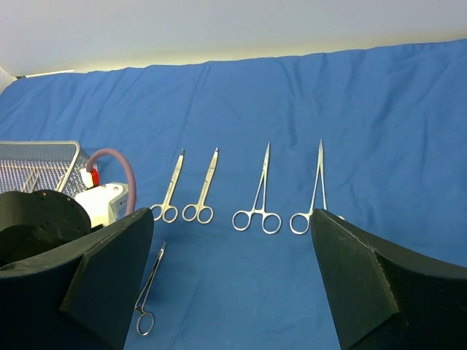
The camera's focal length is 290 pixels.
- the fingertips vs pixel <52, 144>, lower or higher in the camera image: Lower.
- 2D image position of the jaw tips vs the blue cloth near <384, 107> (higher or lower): Lower.
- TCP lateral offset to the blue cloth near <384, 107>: 24.7 cm right.
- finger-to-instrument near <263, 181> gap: 30.3 cm.
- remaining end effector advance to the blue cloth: 29.4 cm.
